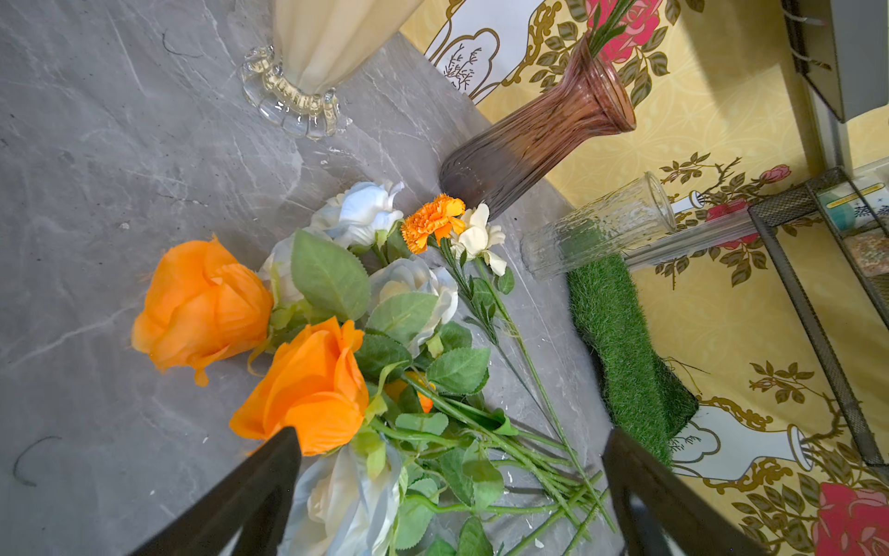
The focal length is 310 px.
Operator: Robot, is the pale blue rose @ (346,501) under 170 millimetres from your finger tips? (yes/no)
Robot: Yes
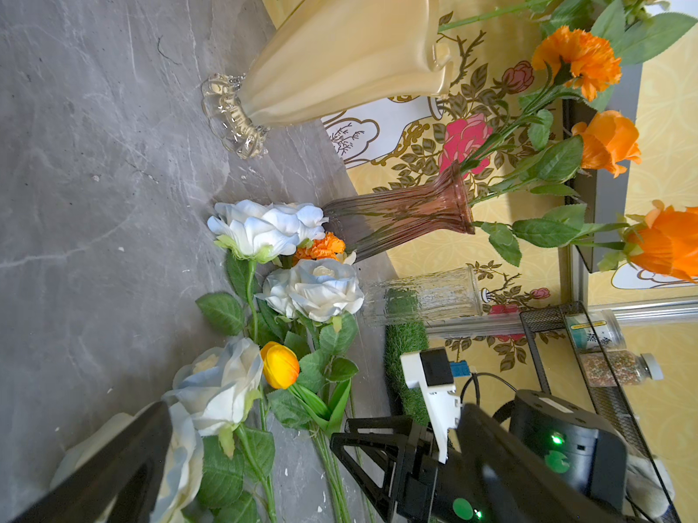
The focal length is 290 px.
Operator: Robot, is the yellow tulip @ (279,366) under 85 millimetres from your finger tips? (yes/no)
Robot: No
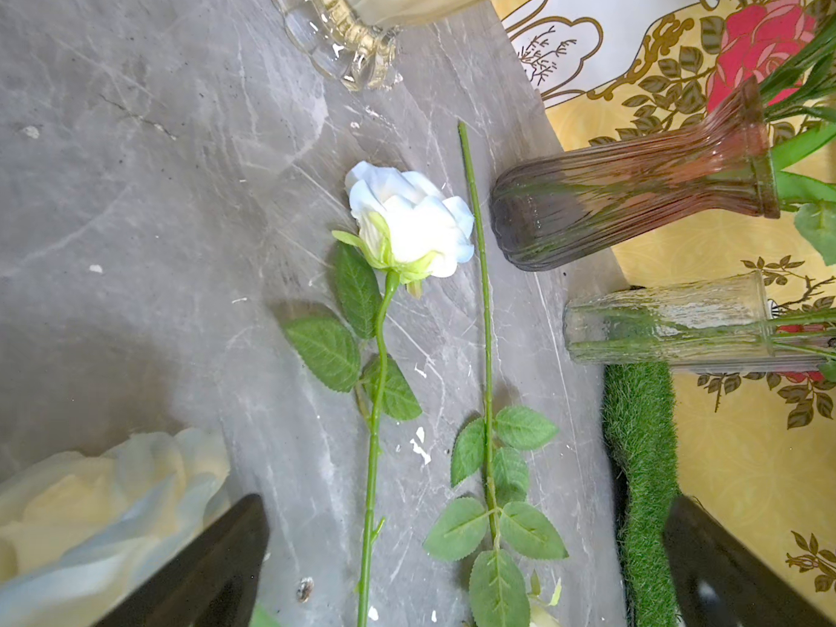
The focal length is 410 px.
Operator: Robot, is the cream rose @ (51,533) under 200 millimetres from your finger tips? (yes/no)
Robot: Yes
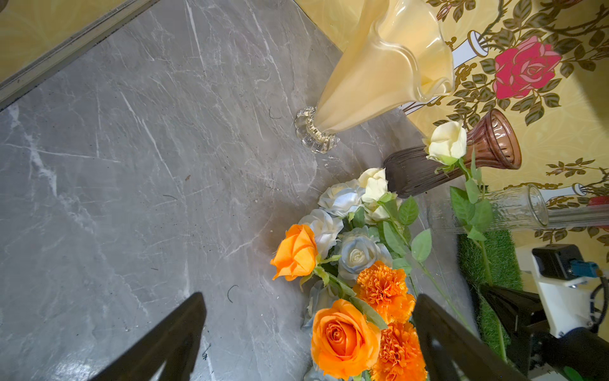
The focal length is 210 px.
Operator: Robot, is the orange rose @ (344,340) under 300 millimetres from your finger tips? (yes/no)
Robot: Yes
